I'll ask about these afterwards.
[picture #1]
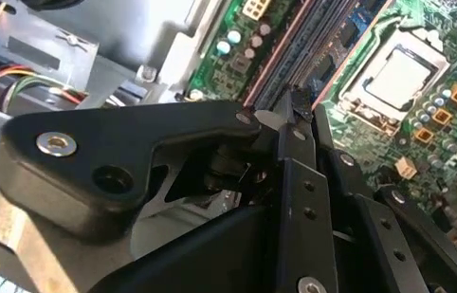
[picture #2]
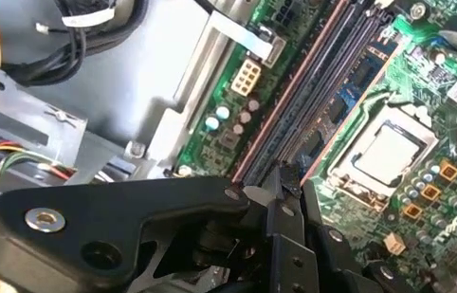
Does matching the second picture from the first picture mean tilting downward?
No.
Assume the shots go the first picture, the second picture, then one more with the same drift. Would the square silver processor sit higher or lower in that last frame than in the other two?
Lower.
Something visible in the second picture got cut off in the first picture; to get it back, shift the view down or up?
Up.
